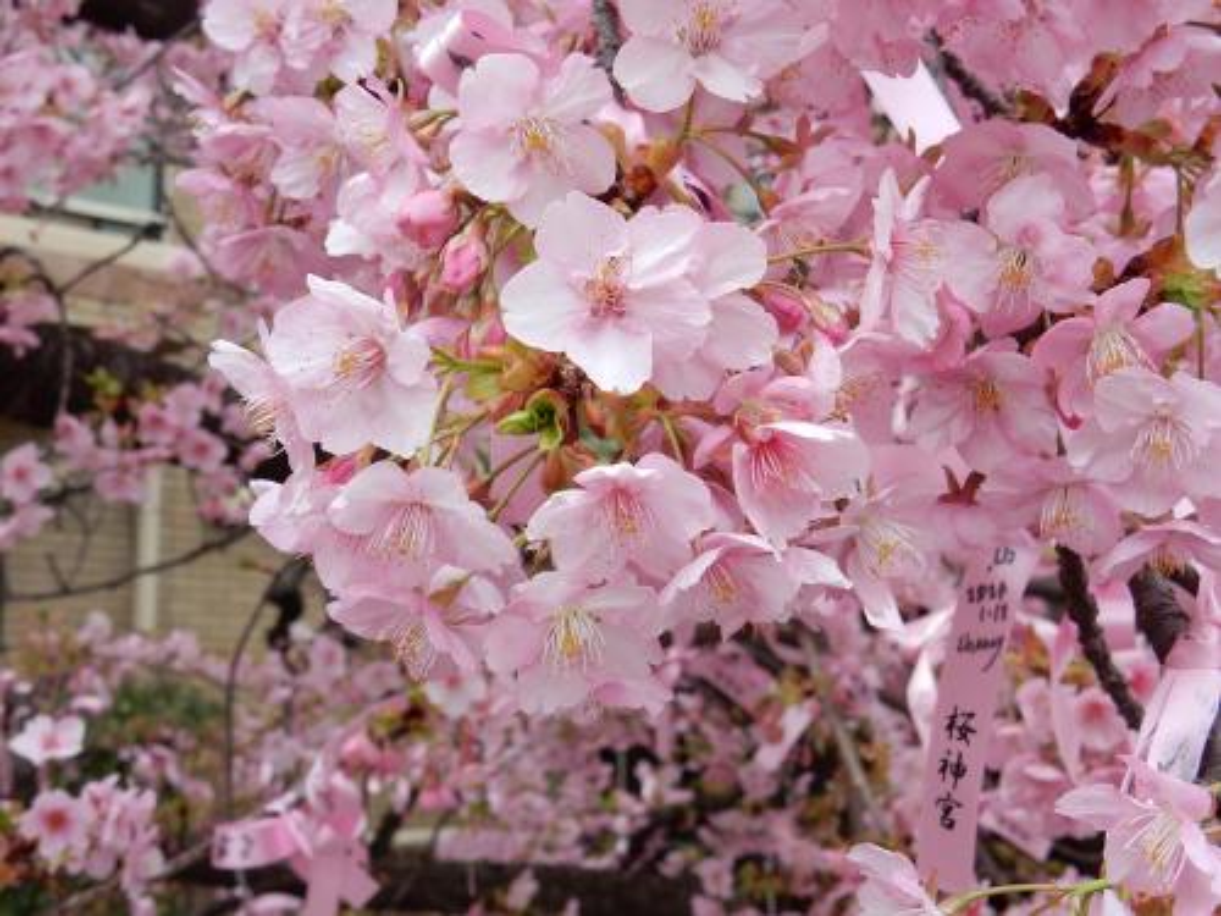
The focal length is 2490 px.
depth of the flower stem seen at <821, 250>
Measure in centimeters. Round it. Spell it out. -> forty-four centimetres
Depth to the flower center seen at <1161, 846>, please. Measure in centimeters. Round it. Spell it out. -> forty-one centimetres
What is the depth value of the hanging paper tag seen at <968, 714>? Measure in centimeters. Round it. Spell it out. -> fifty-three centimetres
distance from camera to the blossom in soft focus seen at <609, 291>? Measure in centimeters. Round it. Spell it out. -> forty centimetres
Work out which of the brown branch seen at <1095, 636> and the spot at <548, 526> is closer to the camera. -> the spot at <548, 526>
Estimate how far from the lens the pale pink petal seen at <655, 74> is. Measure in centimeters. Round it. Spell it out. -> forty-four centimetres
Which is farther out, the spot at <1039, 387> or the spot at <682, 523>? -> the spot at <1039, 387>
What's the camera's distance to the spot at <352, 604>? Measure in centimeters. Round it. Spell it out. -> forty-two centimetres
